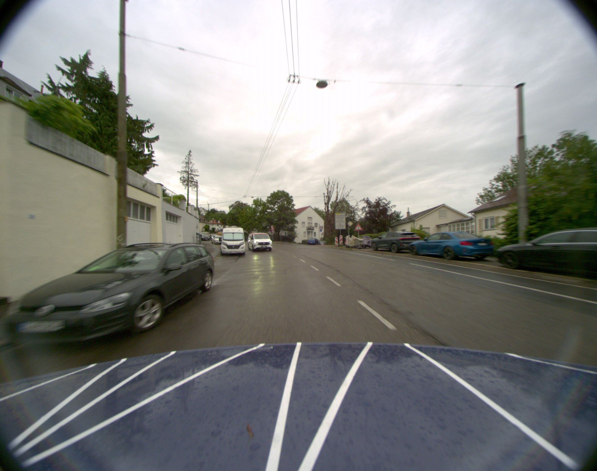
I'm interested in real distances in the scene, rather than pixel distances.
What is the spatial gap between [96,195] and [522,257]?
14720 millimetres

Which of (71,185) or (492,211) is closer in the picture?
(71,185)

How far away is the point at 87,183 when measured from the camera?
272 inches

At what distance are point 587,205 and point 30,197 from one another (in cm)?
1728

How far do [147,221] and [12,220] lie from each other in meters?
6.34

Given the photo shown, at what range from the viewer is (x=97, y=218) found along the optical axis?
728 centimetres

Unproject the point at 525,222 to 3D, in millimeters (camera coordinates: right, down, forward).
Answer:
(10617, -734, 9835)

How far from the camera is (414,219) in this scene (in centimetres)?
3798

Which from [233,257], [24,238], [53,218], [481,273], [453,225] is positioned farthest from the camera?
[453,225]

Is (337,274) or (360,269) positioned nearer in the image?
(337,274)

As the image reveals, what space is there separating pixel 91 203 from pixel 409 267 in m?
12.7

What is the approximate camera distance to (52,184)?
5.81 m

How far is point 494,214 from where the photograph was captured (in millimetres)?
22980

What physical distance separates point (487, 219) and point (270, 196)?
40.3 m

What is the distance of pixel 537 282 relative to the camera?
21.1ft

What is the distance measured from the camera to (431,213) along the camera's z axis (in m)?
34.9

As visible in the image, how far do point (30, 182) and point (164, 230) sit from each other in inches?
268

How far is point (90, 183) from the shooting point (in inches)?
278

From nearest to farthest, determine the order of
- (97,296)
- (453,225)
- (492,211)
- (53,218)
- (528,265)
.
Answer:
(97,296)
(53,218)
(528,265)
(492,211)
(453,225)

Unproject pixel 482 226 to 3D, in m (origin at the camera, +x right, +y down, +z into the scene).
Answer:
(21.48, -1.33, 24.59)

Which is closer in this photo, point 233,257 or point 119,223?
point 119,223

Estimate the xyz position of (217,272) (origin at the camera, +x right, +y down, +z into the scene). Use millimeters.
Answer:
(-4050, 1691, 10357)

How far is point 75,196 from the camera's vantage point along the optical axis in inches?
254
